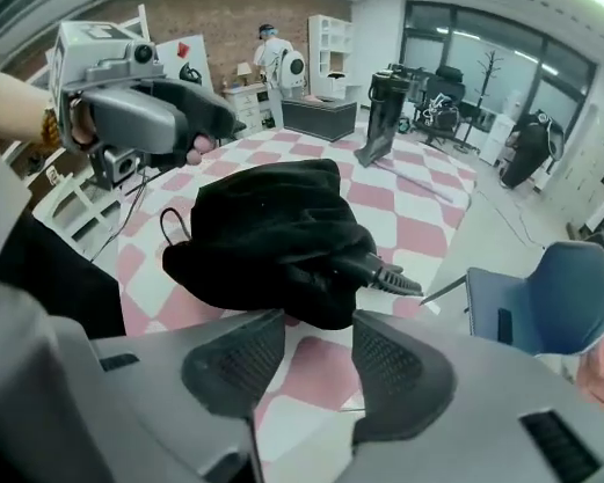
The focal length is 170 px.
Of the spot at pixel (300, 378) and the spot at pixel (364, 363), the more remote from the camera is the spot at pixel (300, 378).
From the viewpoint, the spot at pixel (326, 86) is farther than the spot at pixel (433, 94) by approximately 1.106 metres.
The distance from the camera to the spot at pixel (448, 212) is 0.263 metres.
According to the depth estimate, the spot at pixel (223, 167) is 0.395 metres from the camera.
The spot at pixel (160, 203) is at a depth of 0.335 metres.
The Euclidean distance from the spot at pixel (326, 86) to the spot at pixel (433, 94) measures 1.940 metres.
